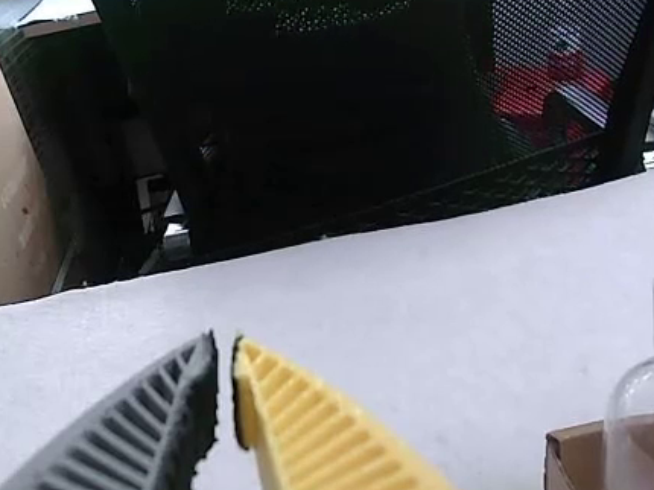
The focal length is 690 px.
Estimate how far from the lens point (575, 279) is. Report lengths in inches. 15.1
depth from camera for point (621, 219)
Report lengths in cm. 42.4
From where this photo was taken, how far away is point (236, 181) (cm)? 61.5
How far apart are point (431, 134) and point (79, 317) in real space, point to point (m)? 0.341
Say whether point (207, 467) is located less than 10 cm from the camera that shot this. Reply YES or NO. NO
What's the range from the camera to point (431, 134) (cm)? 60.3
